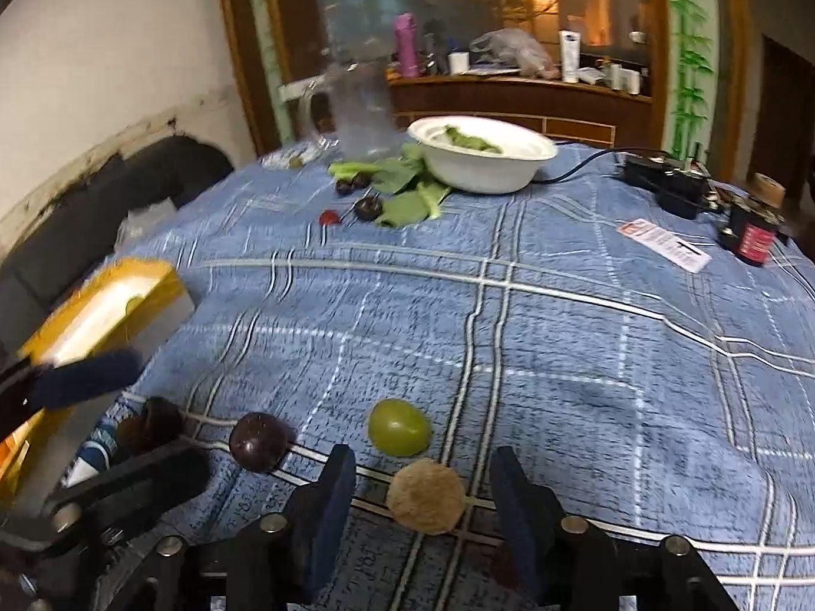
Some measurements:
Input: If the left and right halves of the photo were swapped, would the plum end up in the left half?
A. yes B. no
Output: B
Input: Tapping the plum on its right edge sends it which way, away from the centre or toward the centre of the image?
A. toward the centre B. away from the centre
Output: B
